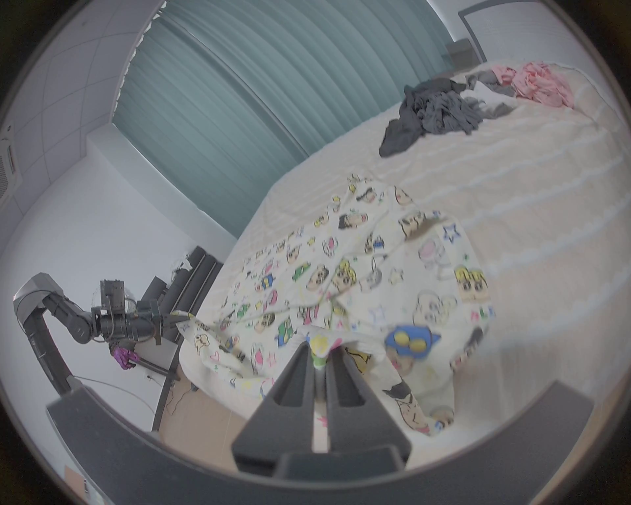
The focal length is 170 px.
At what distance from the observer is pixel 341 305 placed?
0.747ft

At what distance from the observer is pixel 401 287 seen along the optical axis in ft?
0.591

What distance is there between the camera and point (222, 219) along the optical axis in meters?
2.183

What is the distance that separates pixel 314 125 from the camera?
4.150 ft

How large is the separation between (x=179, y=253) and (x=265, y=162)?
1573 mm

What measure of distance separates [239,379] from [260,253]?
39.4 centimetres

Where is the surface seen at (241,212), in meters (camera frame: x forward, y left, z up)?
(2.102, 0.969, 0.524)

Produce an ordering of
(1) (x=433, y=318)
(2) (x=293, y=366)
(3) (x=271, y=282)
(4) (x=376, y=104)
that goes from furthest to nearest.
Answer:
(4) (x=376, y=104) → (3) (x=271, y=282) → (1) (x=433, y=318) → (2) (x=293, y=366)

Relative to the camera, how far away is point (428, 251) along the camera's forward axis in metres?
0.188

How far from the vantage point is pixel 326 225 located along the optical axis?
387 mm

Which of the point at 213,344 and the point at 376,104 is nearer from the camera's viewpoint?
the point at 213,344

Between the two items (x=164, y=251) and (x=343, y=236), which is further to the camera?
(x=164, y=251)

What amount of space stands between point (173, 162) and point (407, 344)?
2.587 m

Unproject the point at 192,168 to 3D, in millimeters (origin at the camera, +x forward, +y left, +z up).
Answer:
(1619, 1457, 1000)

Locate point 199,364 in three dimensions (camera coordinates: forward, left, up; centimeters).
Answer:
(38.4, 34.2, -32.8)

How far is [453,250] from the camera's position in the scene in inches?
6.90

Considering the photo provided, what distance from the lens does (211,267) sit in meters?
2.022

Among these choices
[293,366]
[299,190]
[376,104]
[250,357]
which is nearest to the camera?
[293,366]

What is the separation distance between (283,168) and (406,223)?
1668mm

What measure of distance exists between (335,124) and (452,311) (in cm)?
159.8

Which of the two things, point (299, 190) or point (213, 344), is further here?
point (299, 190)

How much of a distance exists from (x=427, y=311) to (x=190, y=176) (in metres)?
2.472

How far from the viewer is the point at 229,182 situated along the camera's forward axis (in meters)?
1.782
